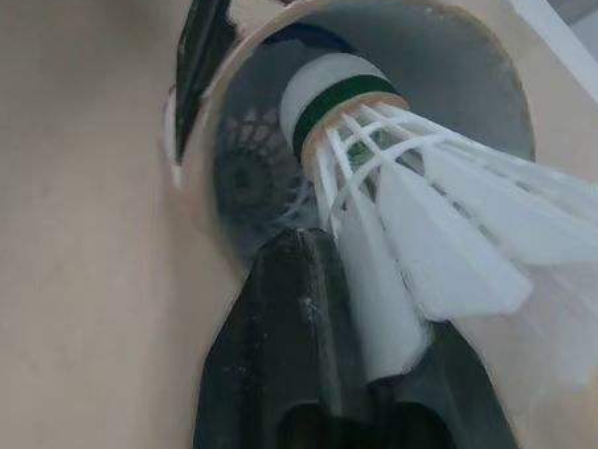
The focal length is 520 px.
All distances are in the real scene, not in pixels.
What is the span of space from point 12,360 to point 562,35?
68.6 cm

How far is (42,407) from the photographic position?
6.24 inches

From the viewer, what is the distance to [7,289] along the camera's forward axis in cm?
16.3

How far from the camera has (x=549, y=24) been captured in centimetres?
61.3

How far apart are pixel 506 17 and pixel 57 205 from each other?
0.497m

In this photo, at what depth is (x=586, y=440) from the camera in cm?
34.8

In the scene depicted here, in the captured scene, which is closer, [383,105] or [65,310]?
[383,105]

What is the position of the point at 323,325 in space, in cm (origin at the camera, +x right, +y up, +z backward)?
(0.3, -1.2, -6.2)

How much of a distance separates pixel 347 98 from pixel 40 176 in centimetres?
12.4

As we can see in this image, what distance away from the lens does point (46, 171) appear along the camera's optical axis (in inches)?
7.23

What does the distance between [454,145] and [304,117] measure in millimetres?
43

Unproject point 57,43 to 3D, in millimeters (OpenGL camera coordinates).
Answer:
(-97, 73, -202)

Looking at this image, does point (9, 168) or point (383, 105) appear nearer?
point (383, 105)

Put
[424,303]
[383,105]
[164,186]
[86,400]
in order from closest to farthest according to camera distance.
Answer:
[424,303] < [383,105] < [86,400] < [164,186]

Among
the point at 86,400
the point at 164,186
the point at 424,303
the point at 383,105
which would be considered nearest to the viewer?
the point at 424,303

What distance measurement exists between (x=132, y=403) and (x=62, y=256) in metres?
0.055

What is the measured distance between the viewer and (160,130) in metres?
0.219

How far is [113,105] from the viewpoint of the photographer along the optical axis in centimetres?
20.8

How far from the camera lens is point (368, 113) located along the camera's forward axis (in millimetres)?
108

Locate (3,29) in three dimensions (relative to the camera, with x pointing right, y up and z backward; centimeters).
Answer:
(-11.3, 7.4, -19.0)

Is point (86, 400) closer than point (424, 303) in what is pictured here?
No

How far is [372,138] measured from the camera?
99 mm

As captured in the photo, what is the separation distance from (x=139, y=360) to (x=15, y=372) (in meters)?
0.040
